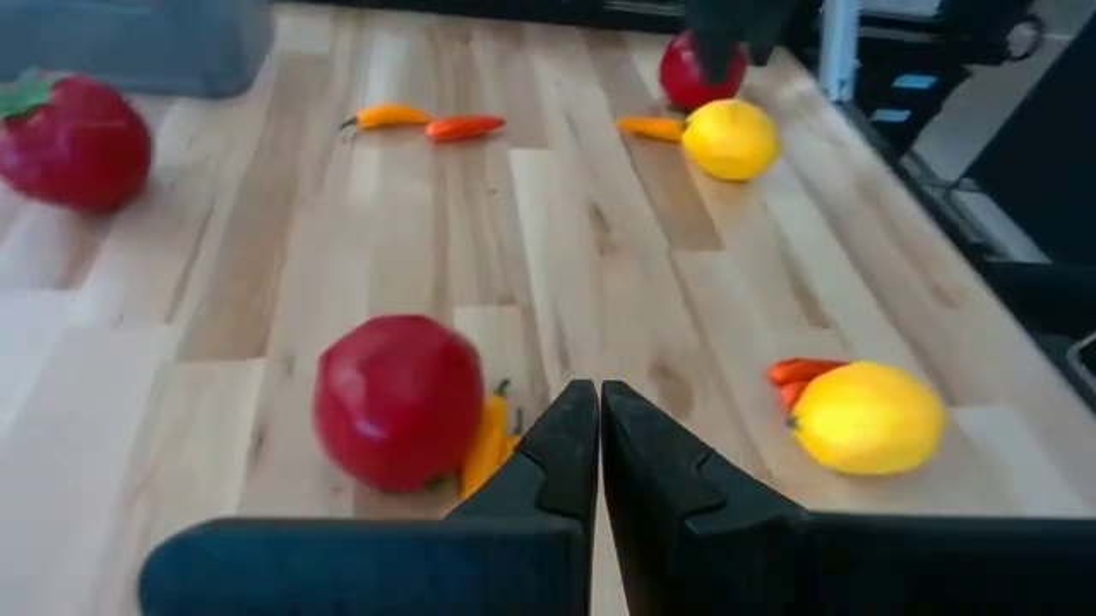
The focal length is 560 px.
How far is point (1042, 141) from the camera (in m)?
1.78
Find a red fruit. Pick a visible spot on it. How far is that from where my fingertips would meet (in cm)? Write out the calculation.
Where the fingertips would meet: at (603, 409), depth: about 11.0 cm
Red fruit: at (398, 402), depth: about 19.6 cm
Ahead = object depth - fingertip depth = 19.6 - 11.0 = 8.6 cm
Right of the fingertips: about -6.4 cm
Down from the fingertips: about 1.3 cm
Distance = sqrt(ahead^2 + right^2 + down^2) = sqrt(8.6^2 + (-6.4)^2 + 1.3^2) = 10.8 cm
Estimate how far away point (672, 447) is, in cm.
7.5
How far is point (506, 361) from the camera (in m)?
0.28
